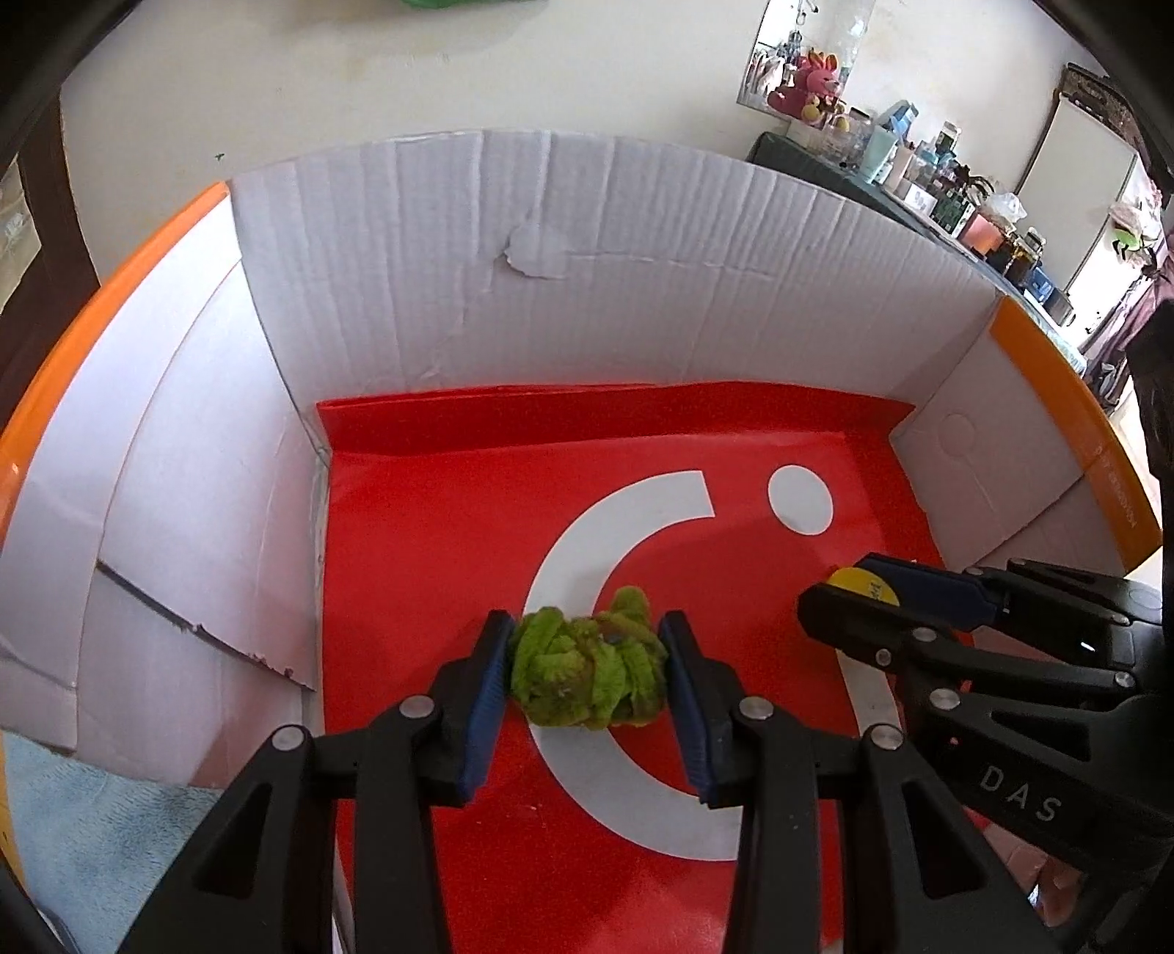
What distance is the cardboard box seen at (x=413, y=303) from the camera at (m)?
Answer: 0.105
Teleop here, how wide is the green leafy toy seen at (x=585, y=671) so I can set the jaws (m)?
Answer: 0.036
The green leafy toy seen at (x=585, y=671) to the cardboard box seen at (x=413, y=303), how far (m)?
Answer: 0.102
